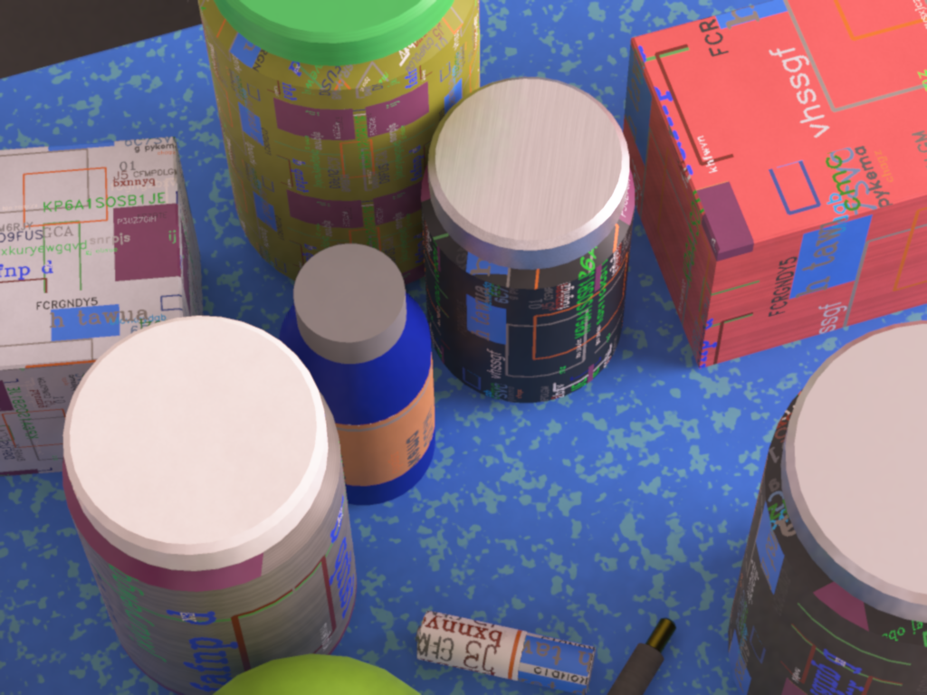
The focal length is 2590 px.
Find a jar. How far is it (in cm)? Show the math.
Position in the image: (527, 238)
Opposite edges: (423, 240), (630, 240)
Apparent size = 630 − 423 = 207 px
Real size ≈ 5.8 cm
Distance from the camera = focal length × real size / apparent size = 2590 × 5.8 / 207 = 72.6 cm
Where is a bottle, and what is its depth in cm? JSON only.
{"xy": [367, 366], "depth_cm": 70.4}
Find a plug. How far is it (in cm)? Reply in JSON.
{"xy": [644, 661], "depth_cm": 74.2}
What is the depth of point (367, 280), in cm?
69.8
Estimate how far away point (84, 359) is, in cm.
71.5
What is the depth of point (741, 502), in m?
0.773
